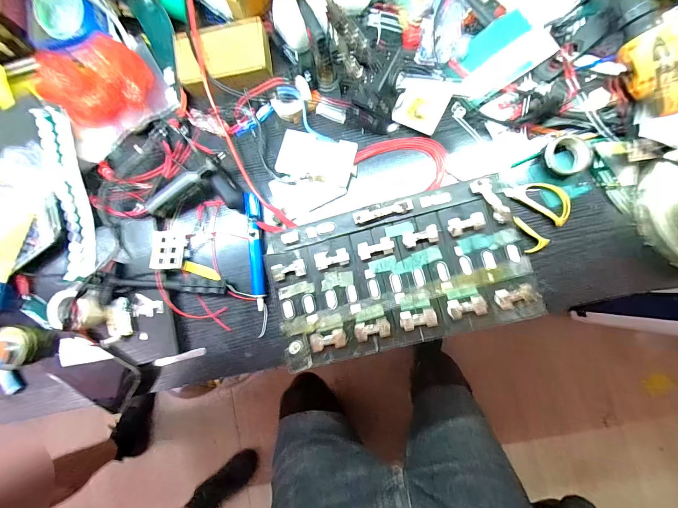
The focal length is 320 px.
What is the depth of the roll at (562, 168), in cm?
45.8
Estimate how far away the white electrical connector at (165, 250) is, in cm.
52.0
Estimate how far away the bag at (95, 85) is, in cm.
52.2
